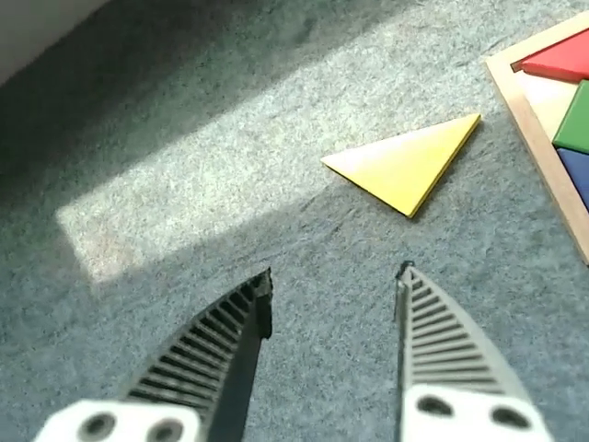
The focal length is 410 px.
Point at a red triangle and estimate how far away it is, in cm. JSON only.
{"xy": [563, 62], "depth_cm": 21.2}
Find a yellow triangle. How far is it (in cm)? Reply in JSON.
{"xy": [399, 169], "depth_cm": 23.9}
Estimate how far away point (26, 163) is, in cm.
41.5
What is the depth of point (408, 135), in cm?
24.3
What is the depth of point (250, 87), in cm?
30.9
